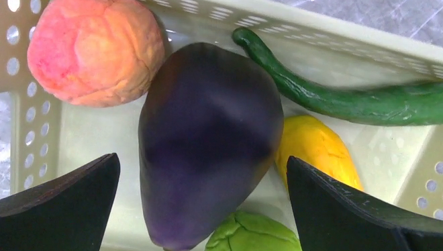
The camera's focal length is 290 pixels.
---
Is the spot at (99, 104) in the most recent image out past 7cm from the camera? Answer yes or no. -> Yes.
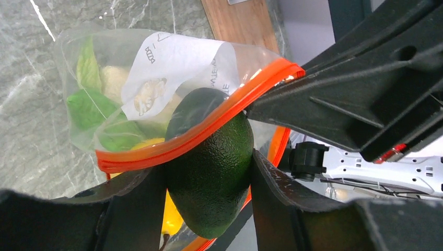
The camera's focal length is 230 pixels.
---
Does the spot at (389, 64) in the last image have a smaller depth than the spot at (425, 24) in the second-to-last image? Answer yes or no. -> Yes.
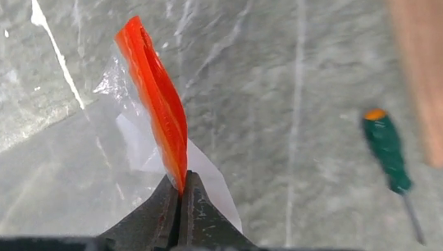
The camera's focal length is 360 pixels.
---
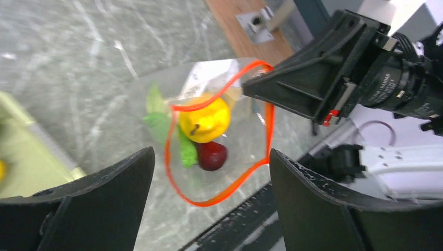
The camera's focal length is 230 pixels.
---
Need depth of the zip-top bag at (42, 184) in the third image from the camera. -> About 27.1cm.
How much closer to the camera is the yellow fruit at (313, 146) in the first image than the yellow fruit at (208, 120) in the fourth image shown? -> 11.2cm.
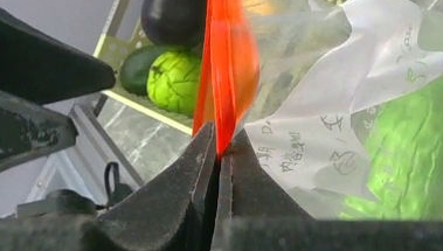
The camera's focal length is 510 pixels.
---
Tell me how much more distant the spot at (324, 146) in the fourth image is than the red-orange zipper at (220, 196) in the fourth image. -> About 20.8cm.
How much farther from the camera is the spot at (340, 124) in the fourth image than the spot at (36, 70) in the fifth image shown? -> 46.8cm.
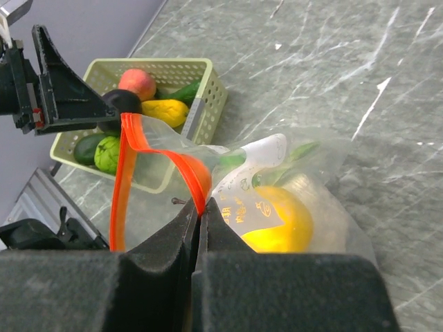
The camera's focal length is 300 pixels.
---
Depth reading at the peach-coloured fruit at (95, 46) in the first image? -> About 12.5cm.
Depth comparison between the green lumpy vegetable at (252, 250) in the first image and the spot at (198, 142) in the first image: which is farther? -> The green lumpy vegetable at (252, 250) in the first image.
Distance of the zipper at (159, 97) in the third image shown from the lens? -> About 12.1cm.
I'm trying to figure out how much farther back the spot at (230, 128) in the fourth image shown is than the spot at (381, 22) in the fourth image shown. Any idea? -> About 35.8cm.
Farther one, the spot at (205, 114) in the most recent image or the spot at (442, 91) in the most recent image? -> The spot at (205, 114) in the most recent image.
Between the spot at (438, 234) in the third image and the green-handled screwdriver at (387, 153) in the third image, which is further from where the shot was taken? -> The spot at (438, 234) in the third image.
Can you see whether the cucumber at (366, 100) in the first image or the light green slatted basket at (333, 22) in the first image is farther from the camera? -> The cucumber.
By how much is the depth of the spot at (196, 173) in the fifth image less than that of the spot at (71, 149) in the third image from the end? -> 27.5cm.
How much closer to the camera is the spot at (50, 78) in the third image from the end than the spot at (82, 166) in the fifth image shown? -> 32.7cm.
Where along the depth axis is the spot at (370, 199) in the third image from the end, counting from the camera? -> About 7.1cm.
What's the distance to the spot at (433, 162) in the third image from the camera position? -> About 35.5cm.
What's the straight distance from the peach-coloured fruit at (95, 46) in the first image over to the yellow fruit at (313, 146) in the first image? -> About 13.1cm.
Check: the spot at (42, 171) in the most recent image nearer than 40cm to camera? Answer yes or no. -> No.
